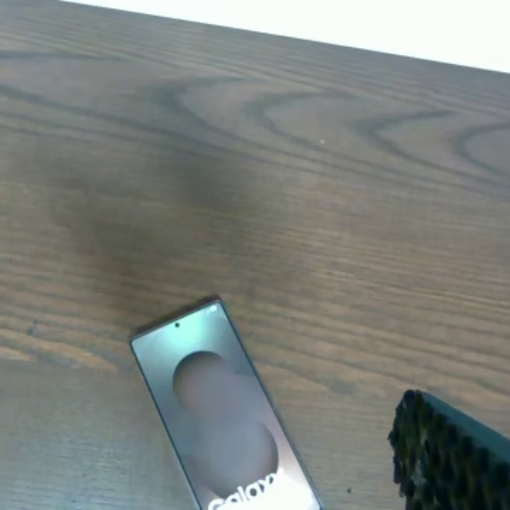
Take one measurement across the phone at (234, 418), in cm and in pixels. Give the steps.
Real size ≈ 7.5 cm
Opposite edges: (174, 448), (269, 401)
Apparent size = √((269 - 174)² + (448 - 401)²) = 106 px
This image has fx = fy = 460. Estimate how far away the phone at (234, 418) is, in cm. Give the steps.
Distance = focal length · real size / apparent size = 460 · 7.5 / 106 = 32.5 cm
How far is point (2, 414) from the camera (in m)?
0.320
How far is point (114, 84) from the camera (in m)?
0.432
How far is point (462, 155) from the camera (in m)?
0.447
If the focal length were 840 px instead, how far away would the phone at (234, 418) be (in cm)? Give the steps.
Distance = focal length · real size / apparent size = 840 · 7.5 / 106 = 59.4 cm
